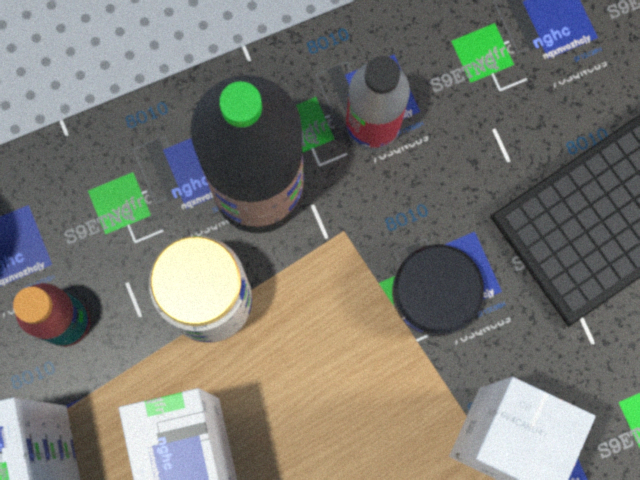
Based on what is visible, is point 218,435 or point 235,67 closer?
point 218,435

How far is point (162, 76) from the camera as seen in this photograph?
2.15 m

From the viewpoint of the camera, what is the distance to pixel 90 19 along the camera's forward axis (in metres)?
2.17

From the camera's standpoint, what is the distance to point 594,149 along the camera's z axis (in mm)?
1199

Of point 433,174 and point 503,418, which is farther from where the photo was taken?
point 433,174

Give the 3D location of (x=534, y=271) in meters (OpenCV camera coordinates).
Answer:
(0.205, 0.030, 1.179)

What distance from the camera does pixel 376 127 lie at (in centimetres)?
112.1

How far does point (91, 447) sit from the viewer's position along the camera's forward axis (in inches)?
45.73

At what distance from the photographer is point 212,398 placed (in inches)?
42.68

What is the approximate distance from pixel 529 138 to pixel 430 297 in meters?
0.20

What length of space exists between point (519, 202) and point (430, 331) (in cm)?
15.6

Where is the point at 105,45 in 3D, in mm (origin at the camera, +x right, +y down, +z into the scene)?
(-375, -340, 2157)

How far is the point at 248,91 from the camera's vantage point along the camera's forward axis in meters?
0.90

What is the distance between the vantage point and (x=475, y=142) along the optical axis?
121.4 cm

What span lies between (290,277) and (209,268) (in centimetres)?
16.2

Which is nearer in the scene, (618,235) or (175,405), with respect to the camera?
(175,405)

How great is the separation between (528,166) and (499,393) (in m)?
0.29

